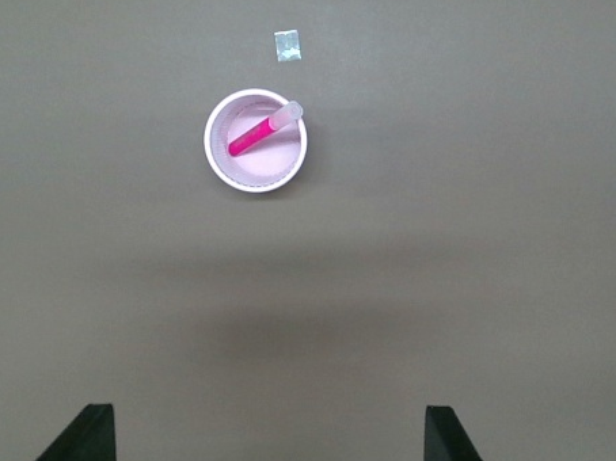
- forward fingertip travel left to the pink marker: 29.7 cm
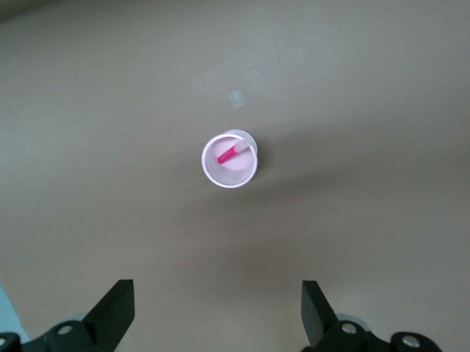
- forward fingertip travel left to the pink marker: 28.6 cm
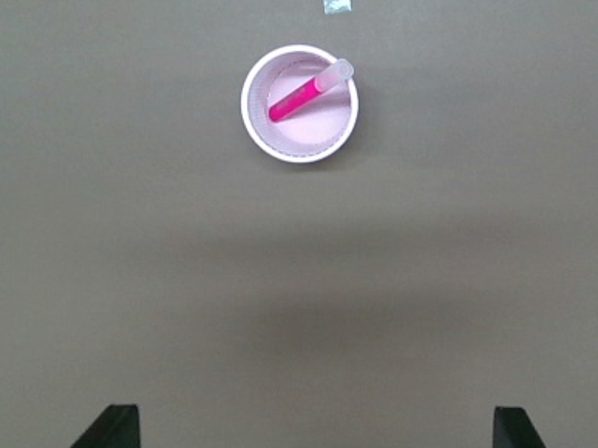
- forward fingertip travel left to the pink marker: 30.1 cm
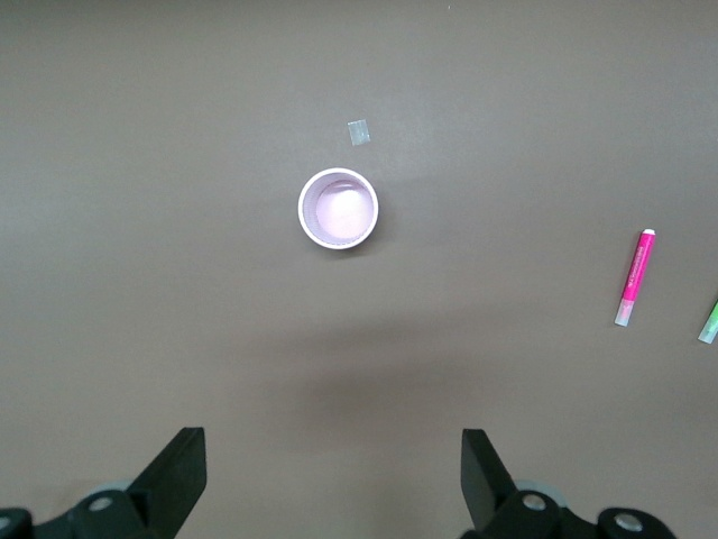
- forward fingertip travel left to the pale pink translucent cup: 41.9 cm
